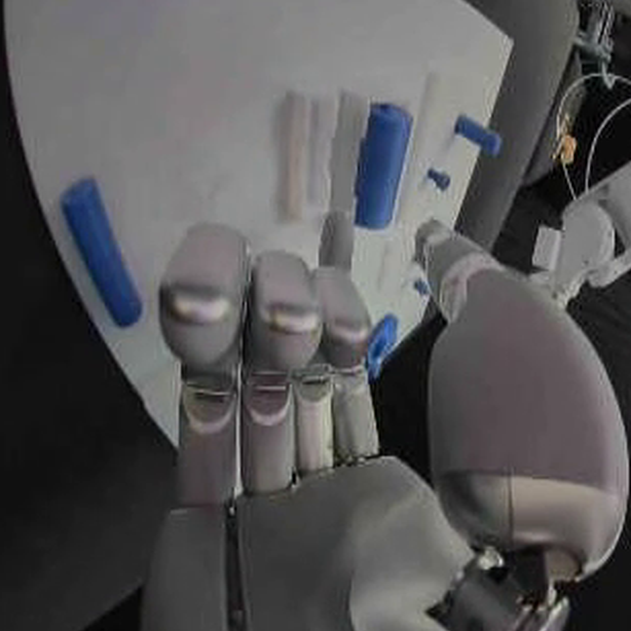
I'd like the distance from the camera to the spot at pixel (383, 68). In m, please. Number only.
0.134

I'd like the distance from the camera to the spot at pixel (276, 155). In m, please. Number only.
0.129

I'd like the distance from the camera to the spot at pixel (313, 128). In m, please. Number only.
0.133

I'd like the distance from the camera to the spot at pixel (305, 142). In m, please. Number only.
0.135

I'd like the distance from the camera to the spot at pixel (576, 264). In m, please. Number only.
0.253

I'd like the distance from the camera to the spot at pixel (387, 313). In m, please. Number only.
0.337

Depth reading at the spot at pixel (381, 307)? In m, please. Number only.
0.315

distance the spot at pixel (383, 68) and the spot at pixel (305, 142)
In m, please. Number only.
0.061

